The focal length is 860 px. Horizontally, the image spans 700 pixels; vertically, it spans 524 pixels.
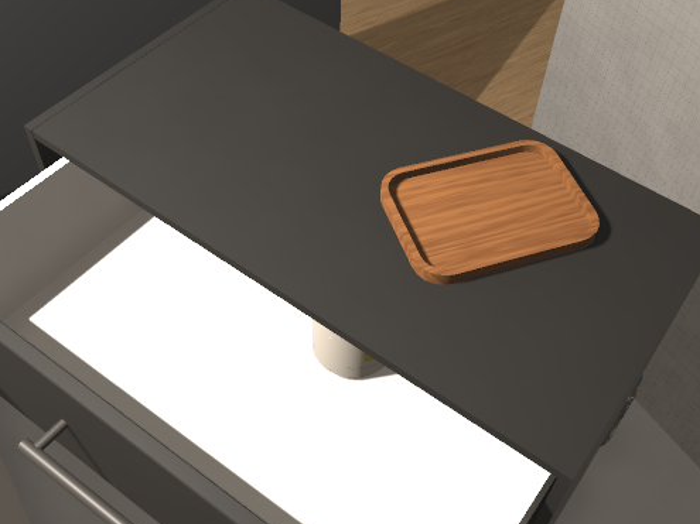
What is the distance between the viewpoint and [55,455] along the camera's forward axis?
1069 mm

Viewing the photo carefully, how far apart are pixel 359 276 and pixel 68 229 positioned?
314 millimetres

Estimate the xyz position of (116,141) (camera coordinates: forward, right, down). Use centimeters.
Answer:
(71.8, -19.2, -10.0)

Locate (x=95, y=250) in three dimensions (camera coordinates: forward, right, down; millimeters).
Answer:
(846, -247, -11)

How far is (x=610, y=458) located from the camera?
1082mm

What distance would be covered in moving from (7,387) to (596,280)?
0.473 meters

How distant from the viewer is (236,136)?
28.63 inches

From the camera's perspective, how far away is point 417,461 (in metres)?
0.718

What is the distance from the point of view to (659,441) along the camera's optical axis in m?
1.098

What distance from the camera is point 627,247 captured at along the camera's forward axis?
66.5cm

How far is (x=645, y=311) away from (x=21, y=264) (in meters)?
0.533

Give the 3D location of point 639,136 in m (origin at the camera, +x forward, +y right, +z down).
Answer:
(1.380, 0.476, -0.207)

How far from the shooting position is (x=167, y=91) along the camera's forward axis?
2.490ft

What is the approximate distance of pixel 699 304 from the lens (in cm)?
142.6

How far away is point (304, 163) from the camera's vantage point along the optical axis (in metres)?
0.710
